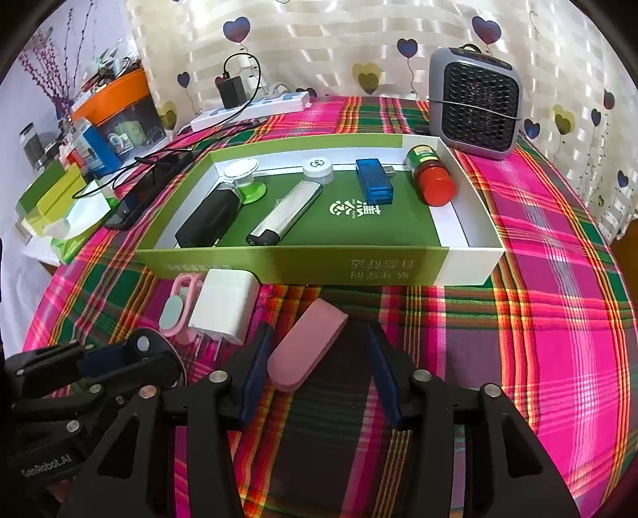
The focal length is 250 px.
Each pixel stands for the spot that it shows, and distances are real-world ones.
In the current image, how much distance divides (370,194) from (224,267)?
0.12 m

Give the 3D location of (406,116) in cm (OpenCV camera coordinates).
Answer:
(14.6, -24.7, 33.0)

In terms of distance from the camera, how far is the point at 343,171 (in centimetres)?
22.2

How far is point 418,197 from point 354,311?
4.64 inches

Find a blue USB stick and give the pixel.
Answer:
[373,185]

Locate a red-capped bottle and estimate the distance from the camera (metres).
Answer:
(433, 179), 0.162 metres

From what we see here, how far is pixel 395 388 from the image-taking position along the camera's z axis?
7.4 cm

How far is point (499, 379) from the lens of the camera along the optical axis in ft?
0.32

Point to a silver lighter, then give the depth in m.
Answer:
(285,213), 0.178 m

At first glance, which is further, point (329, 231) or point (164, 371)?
point (329, 231)

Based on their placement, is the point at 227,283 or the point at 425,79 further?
the point at 425,79

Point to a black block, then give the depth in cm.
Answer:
(207,215), 16.8 cm

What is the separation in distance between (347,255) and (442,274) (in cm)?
5.7

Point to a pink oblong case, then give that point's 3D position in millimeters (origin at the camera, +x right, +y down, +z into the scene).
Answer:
[307, 350], at (-4, 38, 106)

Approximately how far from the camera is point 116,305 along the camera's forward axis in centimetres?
16.2

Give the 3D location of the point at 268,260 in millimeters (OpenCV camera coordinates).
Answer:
(-27, -4, 133)

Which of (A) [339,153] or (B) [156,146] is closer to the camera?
(A) [339,153]

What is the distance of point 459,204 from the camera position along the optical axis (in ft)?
0.54

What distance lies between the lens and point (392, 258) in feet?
0.40

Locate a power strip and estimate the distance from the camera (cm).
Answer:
[251,109], 38.8 cm

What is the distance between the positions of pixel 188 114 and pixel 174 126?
0.06 meters

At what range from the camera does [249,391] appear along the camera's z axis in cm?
7.4

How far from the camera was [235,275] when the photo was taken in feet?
0.45
